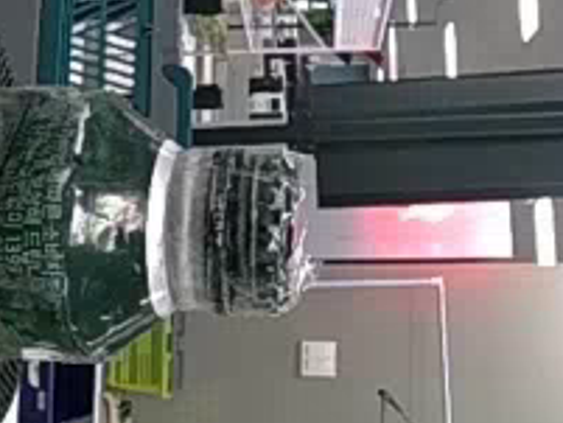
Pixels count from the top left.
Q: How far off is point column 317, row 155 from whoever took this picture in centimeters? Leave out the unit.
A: 156
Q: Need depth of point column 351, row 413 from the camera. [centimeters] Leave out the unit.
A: 215
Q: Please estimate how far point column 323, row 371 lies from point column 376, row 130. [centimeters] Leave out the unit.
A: 101
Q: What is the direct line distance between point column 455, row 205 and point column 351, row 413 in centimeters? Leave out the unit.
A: 83
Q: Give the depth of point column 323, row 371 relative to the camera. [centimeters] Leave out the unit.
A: 217
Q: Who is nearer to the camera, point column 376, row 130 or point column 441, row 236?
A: point column 376, row 130
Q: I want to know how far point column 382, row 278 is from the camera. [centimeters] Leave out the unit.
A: 223
